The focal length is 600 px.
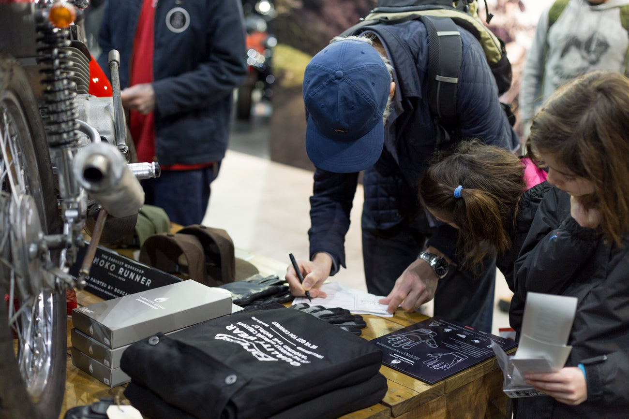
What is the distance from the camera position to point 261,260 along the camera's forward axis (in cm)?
206

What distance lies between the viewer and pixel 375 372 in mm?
1177

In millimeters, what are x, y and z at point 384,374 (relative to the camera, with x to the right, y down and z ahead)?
(150, 354, 1291)

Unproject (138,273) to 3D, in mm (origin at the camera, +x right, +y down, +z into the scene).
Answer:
(-467, 169, 1597)

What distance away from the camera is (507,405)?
1.49m

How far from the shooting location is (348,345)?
3.82 ft

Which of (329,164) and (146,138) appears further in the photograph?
(146,138)

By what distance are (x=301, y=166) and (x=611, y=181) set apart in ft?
18.9

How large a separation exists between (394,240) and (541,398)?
857 millimetres

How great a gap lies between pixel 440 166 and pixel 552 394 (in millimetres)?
645

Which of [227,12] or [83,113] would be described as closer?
[83,113]

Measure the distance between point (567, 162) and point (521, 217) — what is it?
36 cm

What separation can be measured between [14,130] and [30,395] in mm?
491

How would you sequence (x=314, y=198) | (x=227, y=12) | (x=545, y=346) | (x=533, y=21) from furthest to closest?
1. (x=533, y=21)
2. (x=227, y=12)
3. (x=314, y=198)
4. (x=545, y=346)

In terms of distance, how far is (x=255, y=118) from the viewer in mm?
10344

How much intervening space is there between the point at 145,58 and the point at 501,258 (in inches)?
69.6

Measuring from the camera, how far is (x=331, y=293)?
174cm

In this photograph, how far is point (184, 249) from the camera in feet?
5.68

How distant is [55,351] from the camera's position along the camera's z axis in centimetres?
120

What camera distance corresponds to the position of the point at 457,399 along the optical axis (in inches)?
52.4

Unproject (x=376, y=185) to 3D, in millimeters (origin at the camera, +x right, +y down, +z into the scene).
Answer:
(208, -81, 2021)

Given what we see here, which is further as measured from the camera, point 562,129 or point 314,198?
point 314,198

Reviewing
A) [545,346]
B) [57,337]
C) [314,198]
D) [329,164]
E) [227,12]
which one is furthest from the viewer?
[227,12]
